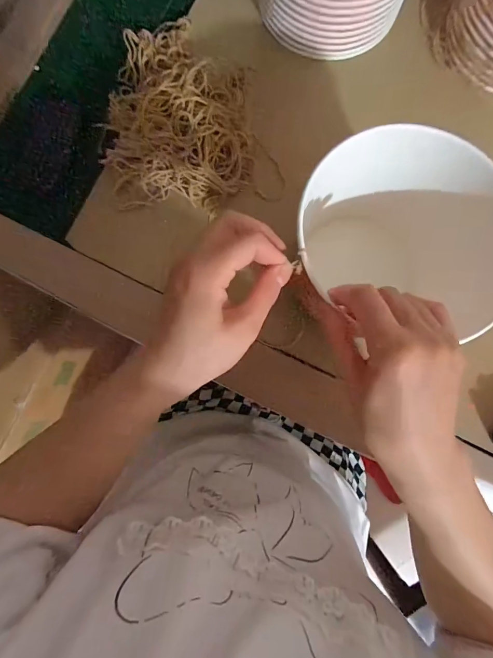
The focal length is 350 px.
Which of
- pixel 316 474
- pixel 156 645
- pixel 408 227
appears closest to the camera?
pixel 156 645

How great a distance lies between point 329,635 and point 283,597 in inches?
1.39

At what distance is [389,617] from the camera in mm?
273

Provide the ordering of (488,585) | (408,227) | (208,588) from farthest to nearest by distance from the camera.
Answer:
(408,227) > (488,585) > (208,588)

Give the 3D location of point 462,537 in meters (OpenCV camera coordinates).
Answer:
(0.150, 0.144, 0.242)

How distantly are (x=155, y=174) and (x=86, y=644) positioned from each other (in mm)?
380

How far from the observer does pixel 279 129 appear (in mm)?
474

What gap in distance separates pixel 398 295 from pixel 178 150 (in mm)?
280

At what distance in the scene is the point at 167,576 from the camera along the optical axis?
21.1 cm

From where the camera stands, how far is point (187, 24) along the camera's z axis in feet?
1.319

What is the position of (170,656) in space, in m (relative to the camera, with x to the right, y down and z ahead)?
(-0.038, 0.162, 0.173)

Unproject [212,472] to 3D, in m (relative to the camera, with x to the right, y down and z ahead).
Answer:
(-0.035, 0.146, 0.358)

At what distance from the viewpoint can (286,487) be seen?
1.229 feet

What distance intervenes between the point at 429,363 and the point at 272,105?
0.413 metres

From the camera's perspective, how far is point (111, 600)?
0.638 ft

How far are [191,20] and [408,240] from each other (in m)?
0.354

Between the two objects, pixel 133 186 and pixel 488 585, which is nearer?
pixel 488 585

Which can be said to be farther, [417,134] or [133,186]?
[133,186]

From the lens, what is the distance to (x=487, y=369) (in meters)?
0.371

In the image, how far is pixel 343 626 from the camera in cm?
24.0

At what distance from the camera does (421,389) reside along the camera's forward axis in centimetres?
19.8

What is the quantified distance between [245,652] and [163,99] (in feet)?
1.506
